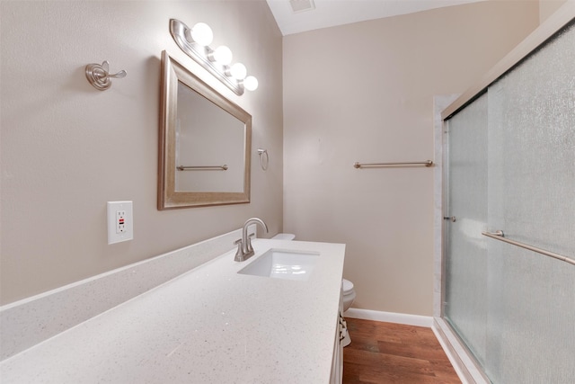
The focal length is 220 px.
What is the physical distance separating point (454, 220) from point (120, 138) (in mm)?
1989

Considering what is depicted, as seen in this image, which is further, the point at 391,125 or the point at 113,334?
the point at 391,125

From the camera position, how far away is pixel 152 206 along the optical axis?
2.40 ft

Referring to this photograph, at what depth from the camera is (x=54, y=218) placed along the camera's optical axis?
1.60 ft

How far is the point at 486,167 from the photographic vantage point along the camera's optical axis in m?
1.21

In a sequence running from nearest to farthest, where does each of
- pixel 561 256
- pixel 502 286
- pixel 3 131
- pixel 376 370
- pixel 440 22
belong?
1. pixel 3 131
2. pixel 561 256
3. pixel 502 286
4. pixel 376 370
5. pixel 440 22

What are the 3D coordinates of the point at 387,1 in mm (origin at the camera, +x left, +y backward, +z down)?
(-770, -1657, -1464)

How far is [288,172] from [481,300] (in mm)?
1583

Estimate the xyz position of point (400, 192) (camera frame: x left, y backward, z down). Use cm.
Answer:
(-93, -177, 1)

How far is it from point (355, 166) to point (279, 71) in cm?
112

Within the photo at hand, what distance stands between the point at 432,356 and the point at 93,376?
5.93 feet

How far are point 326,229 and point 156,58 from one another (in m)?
1.64

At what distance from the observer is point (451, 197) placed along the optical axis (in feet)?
5.34

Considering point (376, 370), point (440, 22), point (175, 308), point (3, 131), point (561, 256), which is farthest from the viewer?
point (440, 22)

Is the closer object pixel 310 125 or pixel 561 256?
pixel 561 256

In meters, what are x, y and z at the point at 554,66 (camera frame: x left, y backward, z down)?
(-1.01, -0.81, -0.48)

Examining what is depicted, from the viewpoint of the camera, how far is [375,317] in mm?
1797

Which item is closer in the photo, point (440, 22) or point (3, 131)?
point (3, 131)

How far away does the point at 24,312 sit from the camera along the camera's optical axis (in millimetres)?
426

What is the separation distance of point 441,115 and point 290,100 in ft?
4.10

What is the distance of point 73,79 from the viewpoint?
52cm

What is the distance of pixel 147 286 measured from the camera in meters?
0.68

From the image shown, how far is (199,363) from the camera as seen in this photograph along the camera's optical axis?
0.40m
